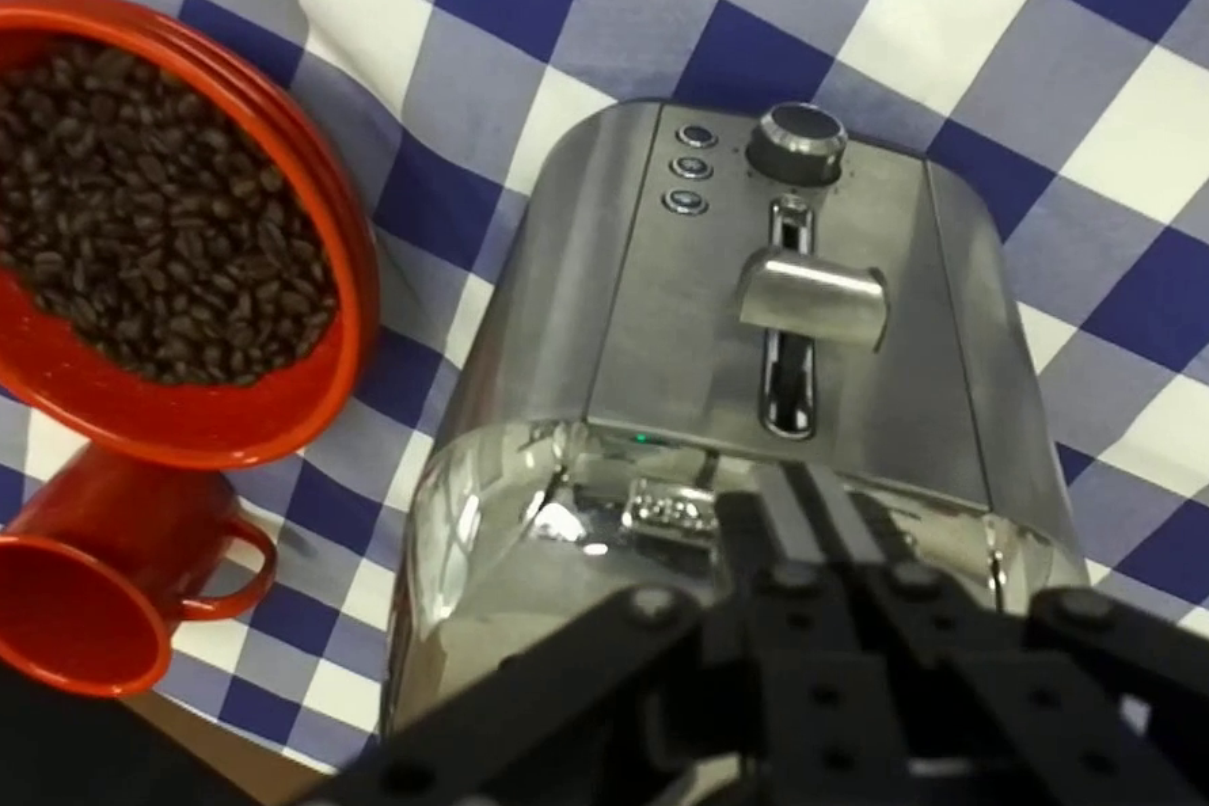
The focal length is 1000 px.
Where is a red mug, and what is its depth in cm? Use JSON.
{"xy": [145, 531], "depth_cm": 40.2}
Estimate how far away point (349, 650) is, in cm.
51.0
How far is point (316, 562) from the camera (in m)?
0.47
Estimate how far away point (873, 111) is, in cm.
30.6
